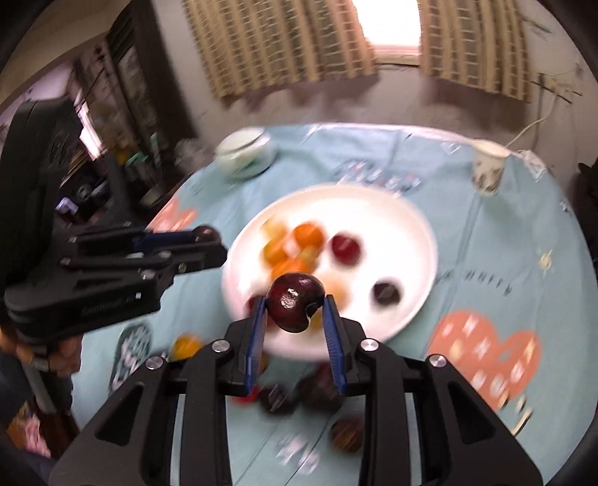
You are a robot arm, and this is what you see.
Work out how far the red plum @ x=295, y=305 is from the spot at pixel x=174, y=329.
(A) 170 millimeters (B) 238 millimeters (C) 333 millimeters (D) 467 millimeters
B
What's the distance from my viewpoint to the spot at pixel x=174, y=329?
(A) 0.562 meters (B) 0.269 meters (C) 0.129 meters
B
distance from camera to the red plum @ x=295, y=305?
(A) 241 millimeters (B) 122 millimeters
B
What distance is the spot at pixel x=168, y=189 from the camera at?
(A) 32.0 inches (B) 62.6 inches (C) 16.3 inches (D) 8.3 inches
B
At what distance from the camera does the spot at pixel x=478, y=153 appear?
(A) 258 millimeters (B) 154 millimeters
A
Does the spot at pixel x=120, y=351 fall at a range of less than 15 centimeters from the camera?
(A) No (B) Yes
A
